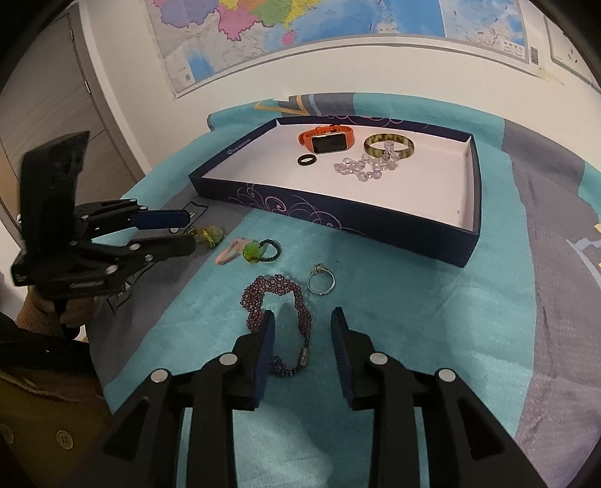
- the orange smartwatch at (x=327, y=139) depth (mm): 246
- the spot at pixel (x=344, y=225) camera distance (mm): 165
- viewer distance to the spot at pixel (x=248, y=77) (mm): 396
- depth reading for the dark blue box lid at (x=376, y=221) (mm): 144
